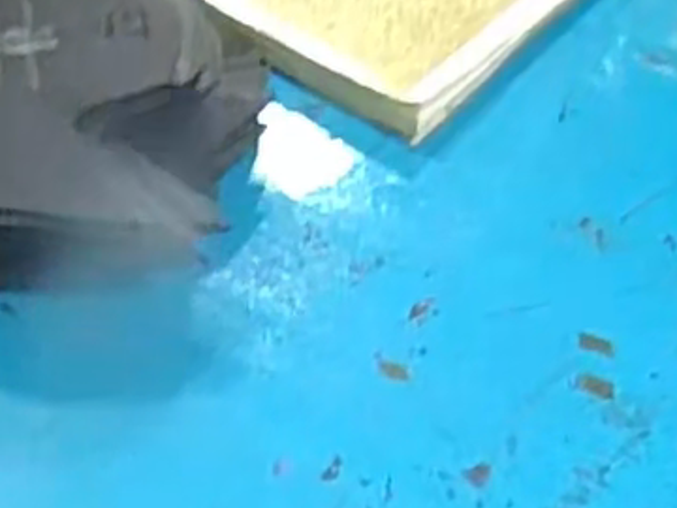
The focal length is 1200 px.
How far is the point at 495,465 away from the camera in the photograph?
1.424 ft

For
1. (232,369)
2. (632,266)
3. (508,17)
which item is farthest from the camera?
(508,17)

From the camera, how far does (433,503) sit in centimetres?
42.0

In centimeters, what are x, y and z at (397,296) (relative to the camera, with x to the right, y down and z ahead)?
(2.4, 1.7, 48.6)

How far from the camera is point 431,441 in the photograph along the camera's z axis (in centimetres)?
43.8

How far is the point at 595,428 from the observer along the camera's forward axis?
450 millimetres

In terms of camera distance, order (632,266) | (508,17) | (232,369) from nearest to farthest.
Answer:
(232,369)
(632,266)
(508,17)

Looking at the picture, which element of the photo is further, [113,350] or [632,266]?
[632,266]

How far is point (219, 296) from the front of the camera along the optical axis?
472 mm

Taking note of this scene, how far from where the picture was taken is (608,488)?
43.3cm

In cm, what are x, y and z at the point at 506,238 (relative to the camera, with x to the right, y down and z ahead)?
(7.2, -0.7, 51.3)

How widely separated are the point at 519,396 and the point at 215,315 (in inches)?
4.76

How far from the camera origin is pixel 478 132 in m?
0.556

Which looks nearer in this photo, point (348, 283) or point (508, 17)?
point (348, 283)

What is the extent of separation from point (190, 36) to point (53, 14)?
2.50 inches

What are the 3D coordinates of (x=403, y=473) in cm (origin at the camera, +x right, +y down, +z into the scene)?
(2.3, 7.8, 42.7)

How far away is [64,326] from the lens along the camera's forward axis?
458mm

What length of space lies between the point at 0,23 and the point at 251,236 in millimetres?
137

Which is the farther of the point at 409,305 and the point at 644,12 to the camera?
the point at 644,12

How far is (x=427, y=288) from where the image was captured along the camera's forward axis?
49.0 centimetres

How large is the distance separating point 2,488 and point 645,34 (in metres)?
0.399

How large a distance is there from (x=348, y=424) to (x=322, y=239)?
0.095 meters
